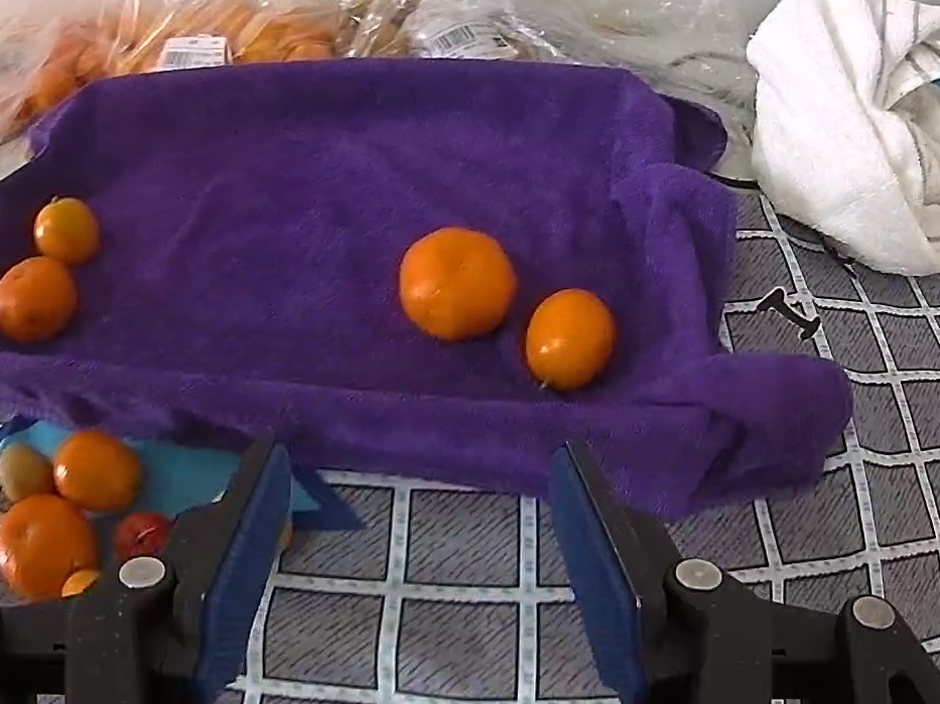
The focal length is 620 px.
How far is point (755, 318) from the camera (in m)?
0.240
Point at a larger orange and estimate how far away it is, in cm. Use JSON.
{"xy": [457, 281], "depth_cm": 21.9}
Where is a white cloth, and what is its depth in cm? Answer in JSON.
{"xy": [855, 145], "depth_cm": 22.4}
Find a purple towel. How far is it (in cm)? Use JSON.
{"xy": [262, 204], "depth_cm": 29.7}
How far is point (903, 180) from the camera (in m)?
0.214
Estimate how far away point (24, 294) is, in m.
0.235
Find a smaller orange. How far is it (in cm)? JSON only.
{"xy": [569, 335], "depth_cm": 21.0}
